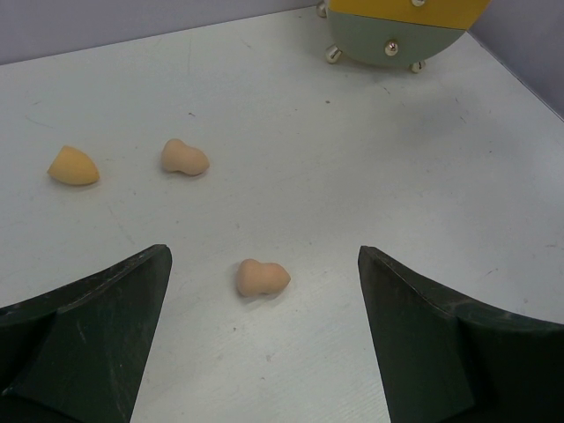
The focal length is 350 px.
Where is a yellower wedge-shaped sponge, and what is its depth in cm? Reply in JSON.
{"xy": [72, 166], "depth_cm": 37.7}
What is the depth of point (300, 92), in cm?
53.1
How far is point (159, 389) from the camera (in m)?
0.322
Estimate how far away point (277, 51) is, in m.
0.565
